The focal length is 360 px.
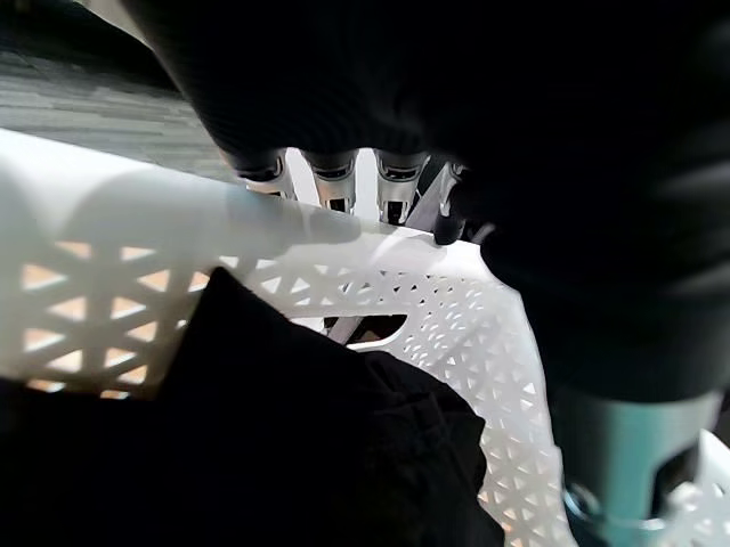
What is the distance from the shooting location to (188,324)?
105mm

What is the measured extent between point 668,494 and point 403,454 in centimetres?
7.2

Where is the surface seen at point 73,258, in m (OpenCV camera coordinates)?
(-0.069, -0.008, 0.083)

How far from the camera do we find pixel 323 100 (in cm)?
6.8

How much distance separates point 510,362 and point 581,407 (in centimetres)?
17.9

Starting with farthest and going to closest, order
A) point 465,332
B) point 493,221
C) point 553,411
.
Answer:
point 465,332, point 553,411, point 493,221

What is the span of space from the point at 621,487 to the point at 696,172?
0.083 meters

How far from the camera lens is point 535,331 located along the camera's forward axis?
0.273ft

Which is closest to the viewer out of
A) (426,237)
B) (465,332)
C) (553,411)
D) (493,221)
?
(493,221)

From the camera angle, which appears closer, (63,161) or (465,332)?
(63,161)

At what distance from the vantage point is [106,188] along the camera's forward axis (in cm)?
8.0

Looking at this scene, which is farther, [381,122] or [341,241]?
[341,241]

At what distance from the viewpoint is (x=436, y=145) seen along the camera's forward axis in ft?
0.216

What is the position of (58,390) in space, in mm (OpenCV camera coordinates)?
(-76, 23, 87)

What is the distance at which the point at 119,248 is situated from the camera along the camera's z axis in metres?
0.087

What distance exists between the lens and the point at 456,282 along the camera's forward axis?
197 mm

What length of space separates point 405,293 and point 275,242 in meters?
0.083

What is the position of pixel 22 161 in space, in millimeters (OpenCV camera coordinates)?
(-70, -27, 71)

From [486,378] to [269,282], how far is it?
0.199m

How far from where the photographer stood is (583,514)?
0.360 ft

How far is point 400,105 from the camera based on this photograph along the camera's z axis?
6.3 centimetres

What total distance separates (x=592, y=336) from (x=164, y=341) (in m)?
0.108
